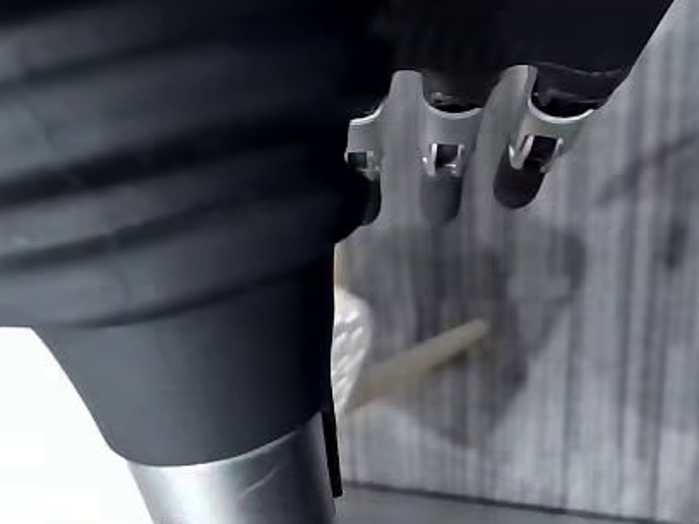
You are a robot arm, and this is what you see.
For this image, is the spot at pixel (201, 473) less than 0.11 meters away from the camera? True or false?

true

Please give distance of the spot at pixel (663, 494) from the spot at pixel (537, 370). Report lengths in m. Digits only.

0.195

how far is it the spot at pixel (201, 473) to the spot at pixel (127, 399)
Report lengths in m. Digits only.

0.013

